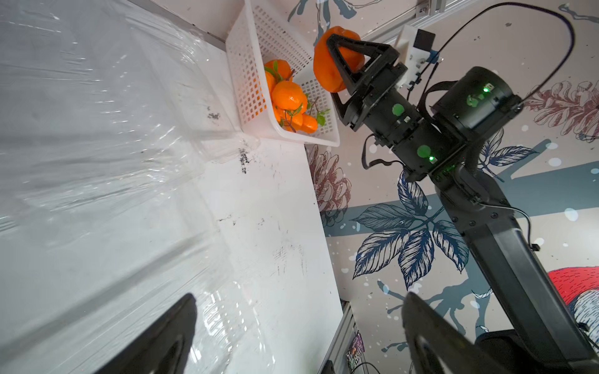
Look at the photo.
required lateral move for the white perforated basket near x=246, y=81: Left.
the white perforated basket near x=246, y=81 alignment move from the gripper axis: 0.097 m left and 0.069 m up.
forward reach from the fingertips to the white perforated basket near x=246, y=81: 0.372 m.
